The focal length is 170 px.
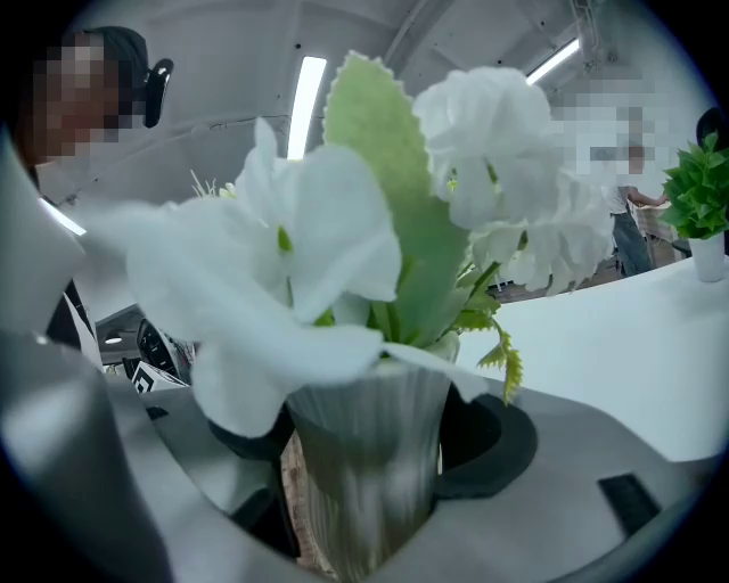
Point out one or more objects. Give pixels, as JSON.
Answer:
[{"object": "ribbed white vase", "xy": [365, 454]}]

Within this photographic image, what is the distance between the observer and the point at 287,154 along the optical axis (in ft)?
5.316

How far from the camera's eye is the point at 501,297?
10.061ft
